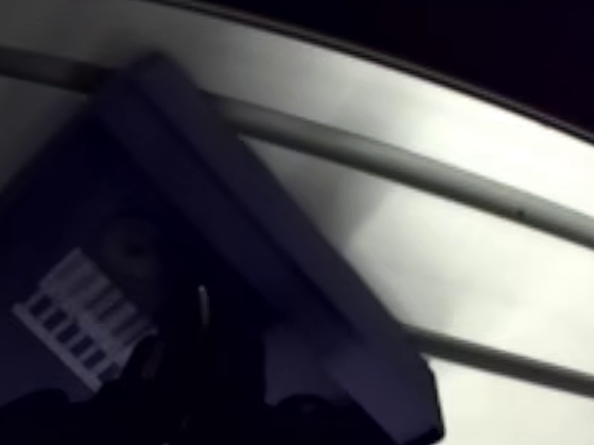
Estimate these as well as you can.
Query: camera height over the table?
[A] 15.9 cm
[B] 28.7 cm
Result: A
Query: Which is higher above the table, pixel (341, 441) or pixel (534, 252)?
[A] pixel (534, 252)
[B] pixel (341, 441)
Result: B
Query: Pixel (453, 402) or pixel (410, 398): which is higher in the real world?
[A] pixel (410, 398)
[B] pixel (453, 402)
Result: A
